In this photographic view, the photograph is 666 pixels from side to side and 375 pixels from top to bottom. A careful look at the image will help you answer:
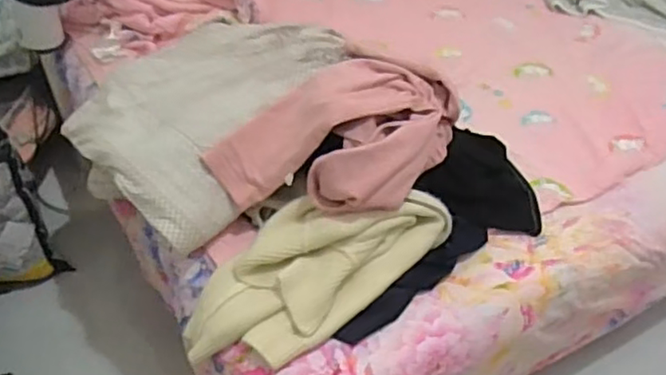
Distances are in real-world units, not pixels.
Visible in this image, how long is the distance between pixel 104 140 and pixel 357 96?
18.76 inches

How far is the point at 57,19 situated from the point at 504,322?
1150 millimetres

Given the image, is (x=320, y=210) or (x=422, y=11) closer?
(x=320, y=210)

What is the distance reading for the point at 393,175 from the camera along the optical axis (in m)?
0.967

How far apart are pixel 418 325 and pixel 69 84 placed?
982 millimetres

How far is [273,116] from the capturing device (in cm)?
109.6

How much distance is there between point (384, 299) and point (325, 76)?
1.237 ft

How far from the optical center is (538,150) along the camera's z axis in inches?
51.48

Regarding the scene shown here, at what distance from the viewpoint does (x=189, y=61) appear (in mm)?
1240

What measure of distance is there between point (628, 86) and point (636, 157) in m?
0.253

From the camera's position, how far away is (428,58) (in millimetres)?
1519

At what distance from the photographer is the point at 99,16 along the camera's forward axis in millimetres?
1522

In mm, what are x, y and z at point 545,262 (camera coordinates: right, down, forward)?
(371, 130, 1105)

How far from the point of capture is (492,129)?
1.361m

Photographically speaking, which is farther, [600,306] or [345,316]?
[600,306]

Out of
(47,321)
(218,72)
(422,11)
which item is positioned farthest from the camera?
(422,11)

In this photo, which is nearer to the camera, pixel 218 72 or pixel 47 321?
pixel 218 72

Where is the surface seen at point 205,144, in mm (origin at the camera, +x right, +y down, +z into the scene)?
(-214, -71, 1072)

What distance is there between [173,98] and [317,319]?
1.575 feet

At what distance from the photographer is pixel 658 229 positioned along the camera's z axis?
119.9 centimetres

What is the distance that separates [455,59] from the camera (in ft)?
4.995

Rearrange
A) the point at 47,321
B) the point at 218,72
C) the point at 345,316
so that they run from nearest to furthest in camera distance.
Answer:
the point at 345,316, the point at 218,72, the point at 47,321

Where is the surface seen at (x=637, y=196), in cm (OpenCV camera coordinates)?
(59.0, 1.8, 123.2)
